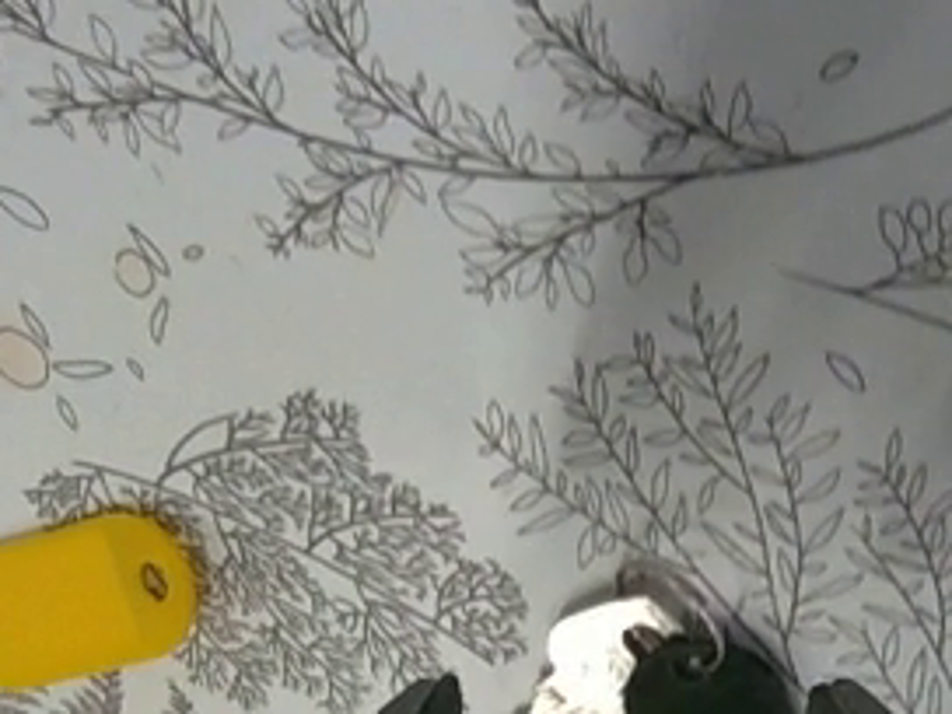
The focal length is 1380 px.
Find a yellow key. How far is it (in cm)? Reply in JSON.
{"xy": [89, 596], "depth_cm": 19.9}
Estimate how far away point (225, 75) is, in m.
0.157
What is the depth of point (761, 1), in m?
0.137
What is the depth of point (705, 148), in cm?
14.6
